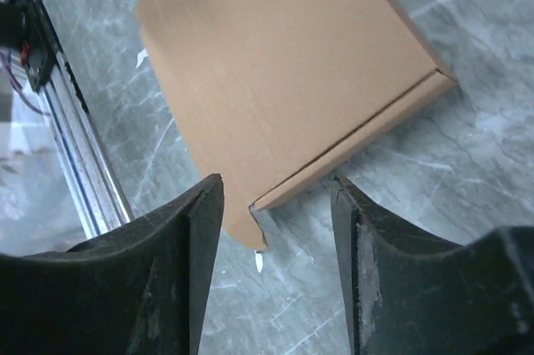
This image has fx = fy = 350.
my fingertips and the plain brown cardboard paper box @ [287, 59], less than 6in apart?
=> yes
